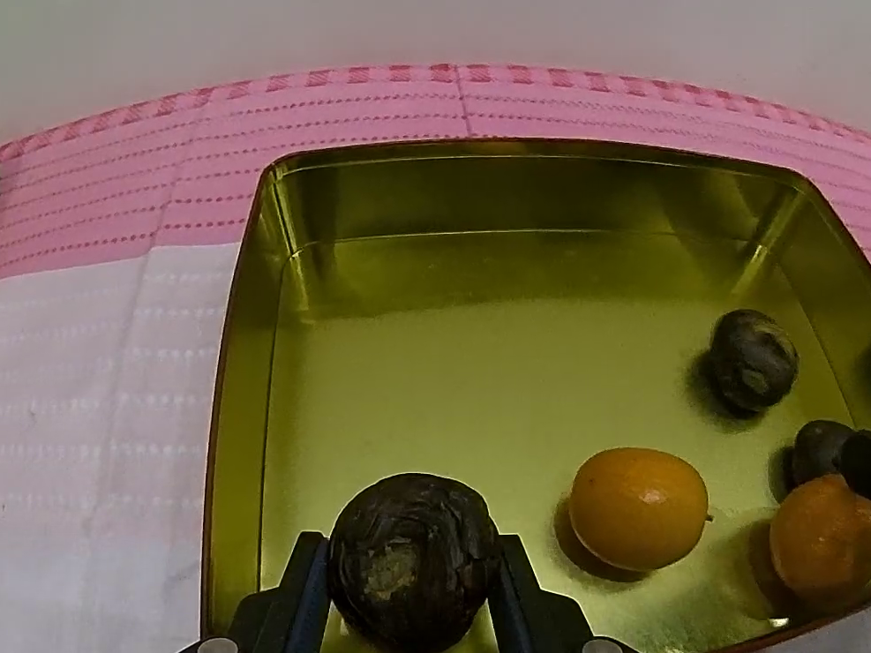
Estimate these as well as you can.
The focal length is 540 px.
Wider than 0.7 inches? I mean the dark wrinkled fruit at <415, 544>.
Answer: Yes
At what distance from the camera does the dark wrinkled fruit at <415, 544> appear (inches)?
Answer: Approx. 4.1 inches
